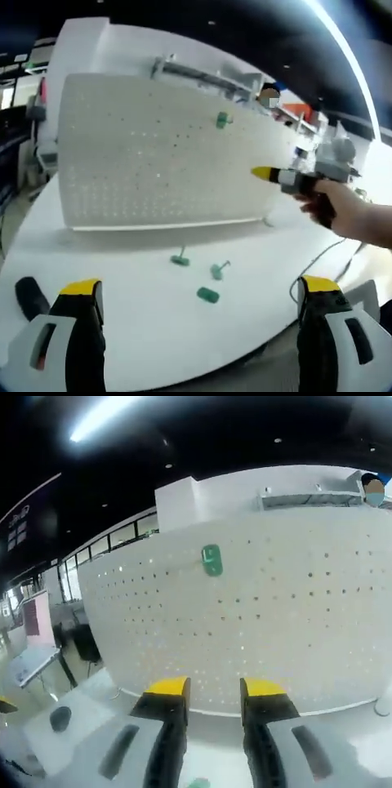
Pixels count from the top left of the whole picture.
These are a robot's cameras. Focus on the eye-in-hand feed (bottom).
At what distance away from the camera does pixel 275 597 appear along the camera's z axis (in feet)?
0.693

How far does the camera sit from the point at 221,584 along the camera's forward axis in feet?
0.774

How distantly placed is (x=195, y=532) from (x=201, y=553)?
32mm

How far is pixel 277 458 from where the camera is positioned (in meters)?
1.850

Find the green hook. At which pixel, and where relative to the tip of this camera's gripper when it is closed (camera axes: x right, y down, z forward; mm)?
[212,560], offset (-2, -103, 109)

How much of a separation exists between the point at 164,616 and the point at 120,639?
14.7 centimetres

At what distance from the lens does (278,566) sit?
20.2 centimetres

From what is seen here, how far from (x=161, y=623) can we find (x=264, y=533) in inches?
8.48

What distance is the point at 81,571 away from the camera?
1.190 feet

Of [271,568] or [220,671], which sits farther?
[220,671]

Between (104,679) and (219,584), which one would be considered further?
(104,679)

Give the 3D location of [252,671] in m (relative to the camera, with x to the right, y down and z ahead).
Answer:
(0.090, 0.129, 0.248)

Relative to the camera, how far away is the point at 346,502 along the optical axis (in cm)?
155.2

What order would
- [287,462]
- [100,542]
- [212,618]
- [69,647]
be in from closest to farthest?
[212,618] → [287,462] → [69,647] → [100,542]

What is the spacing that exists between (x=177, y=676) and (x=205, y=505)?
2848 millimetres

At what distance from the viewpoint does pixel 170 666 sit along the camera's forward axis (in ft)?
1.021

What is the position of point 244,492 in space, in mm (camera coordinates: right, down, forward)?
(737, -1598, 2360)

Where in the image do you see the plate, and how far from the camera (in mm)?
(308, 617), 198 mm

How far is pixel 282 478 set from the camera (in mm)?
2050
